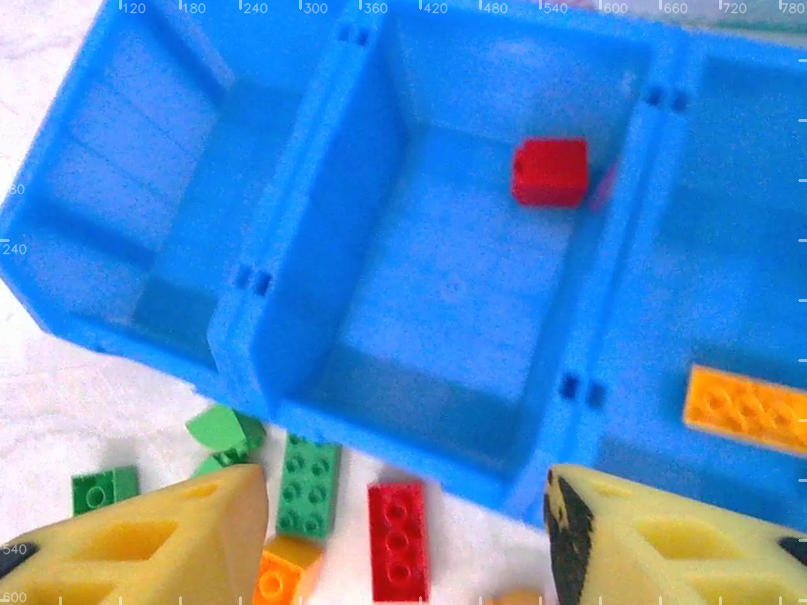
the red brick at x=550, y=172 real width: 4.4 centimetres
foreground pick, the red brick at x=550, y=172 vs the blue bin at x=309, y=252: The blue bin
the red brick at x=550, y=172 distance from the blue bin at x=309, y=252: 15.3 centimetres
